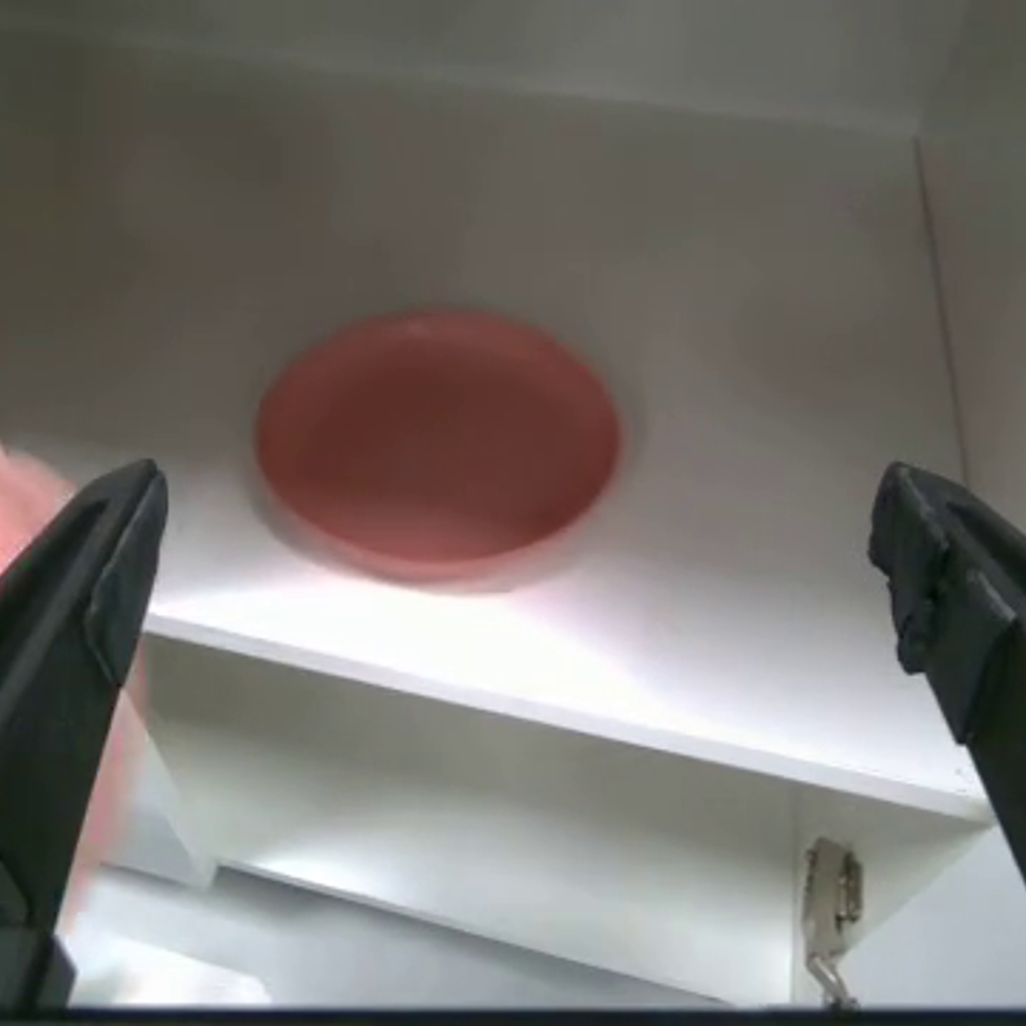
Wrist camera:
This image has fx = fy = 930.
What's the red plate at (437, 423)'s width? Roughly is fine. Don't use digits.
One hundred forty-eight millimetres.

